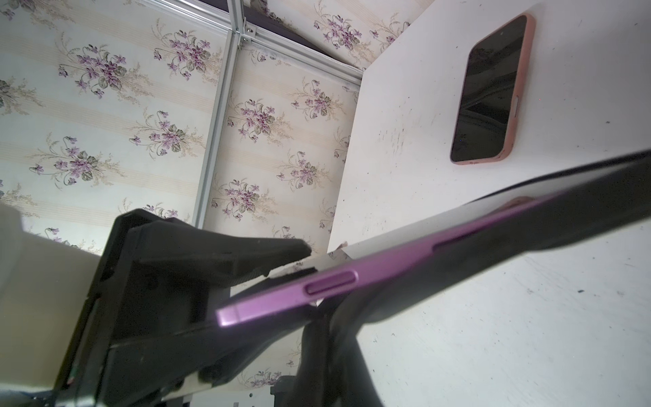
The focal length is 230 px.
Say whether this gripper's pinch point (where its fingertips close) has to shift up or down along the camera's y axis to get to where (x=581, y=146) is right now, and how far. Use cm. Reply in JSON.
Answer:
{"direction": "up", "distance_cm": 9.3}

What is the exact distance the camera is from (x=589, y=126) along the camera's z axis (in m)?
0.185

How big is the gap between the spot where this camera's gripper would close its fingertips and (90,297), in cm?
11.2

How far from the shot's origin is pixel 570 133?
0.196 metres

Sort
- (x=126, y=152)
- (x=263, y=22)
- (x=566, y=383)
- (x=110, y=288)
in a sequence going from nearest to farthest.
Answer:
(x=110, y=288) → (x=566, y=383) → (x=126, y=152) → (x=263, y=22)

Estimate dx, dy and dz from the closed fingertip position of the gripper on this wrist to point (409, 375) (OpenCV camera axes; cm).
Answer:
(10.9, 17.3, 21.9)

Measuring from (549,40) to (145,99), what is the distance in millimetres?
817

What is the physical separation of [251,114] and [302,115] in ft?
0.509

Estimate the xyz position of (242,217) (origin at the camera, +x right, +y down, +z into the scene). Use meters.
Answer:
(-0.271, 0.048, 0.709)

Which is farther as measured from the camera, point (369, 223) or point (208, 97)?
point (208, 97)

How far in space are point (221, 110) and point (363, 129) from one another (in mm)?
398

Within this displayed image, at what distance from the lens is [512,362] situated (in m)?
0.204

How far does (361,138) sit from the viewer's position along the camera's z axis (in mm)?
629

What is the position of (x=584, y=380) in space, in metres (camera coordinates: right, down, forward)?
(0.181, 0.119, 0.162)

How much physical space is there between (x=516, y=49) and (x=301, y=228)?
0.641 m

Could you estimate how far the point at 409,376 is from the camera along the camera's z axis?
12.38 inches

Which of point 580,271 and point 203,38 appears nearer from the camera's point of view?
point 580,271

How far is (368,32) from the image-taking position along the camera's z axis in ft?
1.928

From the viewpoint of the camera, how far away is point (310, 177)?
2.492 ft

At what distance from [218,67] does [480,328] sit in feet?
2.611

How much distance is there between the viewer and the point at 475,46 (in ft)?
0.976

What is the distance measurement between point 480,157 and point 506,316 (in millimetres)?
156

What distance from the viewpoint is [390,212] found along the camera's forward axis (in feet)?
1.409

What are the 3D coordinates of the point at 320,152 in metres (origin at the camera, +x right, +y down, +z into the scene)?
(-0.033, -0.152, 0.762)

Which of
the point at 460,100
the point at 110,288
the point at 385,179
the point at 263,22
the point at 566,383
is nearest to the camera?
the point at 110,288

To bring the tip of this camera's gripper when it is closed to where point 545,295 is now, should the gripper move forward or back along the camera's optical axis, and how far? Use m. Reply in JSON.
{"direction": "forward", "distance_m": 0.097}

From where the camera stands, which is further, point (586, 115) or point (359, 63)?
point (359, 63)
